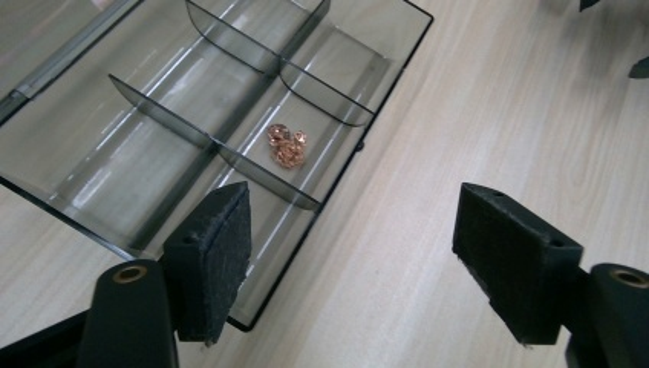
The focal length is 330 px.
### Can you measure the spot at pixel (x=227, y=75) to the spot at pixel (x=11, y=215)?
a. 7.0 centimetres
b. 23.3 centimetres
c. 12.8 centimetres
c.

### Please tell me the depth of the spot at pixel (x=227, y=75) as seen from the camera.
a. 19.9 centimetres
b. 9.3 centimetres
a.

### Along the viewing direction, how far away is the spot at pixel (x=46, y=307)?
a. 14.8 centimetres
b. 8.5 centimetres
a.

### What's the camera depth reading for the spot at pixel (x=11, y=215)?
a. 8.0 centimetres
b. 15.7 centimetres
c. 59.8 centimetres
d. 30.6 centimetres
b.

### Measure how far the spot at pixel (x=339, y=100) and the spot at pixel (x=366, y=181) are from each other.
a. 2.5 centimetres
b. 9.9 centimetres
c. 19.8 centimetres
d. 4.9 centimetres
d.

### How far does the camera sit from the spot at pixel (x=366, y=181)?
a. 19.6 centimetres
b. 37.6 centimetres
a.

